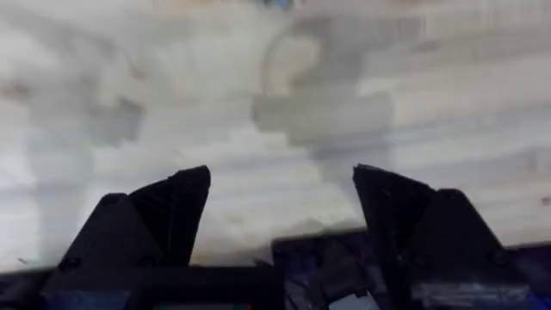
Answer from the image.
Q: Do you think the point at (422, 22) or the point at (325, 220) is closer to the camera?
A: the point at (422, 22)
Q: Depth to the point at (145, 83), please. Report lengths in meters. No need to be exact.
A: about 0.45 m
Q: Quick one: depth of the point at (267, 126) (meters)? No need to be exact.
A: about 0.47 m
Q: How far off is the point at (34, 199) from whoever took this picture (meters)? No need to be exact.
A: about 0.50 m
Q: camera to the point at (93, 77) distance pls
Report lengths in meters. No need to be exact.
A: about 0.45 m
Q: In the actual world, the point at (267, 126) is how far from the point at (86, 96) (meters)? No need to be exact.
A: about 0.27 m
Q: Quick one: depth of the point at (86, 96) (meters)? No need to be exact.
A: about 0.46 m
